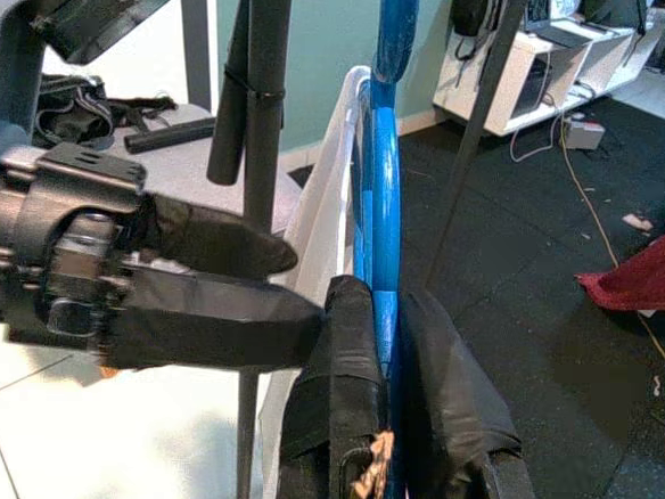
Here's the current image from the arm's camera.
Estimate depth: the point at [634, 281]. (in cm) Approximately 114.6 centimetres.
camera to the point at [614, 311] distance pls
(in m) 1.226 metres.
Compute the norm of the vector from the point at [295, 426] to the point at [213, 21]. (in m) Around 1.166 metres.
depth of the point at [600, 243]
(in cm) Depth: 144.5 centimetres.
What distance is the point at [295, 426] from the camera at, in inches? About 2.6 inches.
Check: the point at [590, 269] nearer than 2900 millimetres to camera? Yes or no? Yes
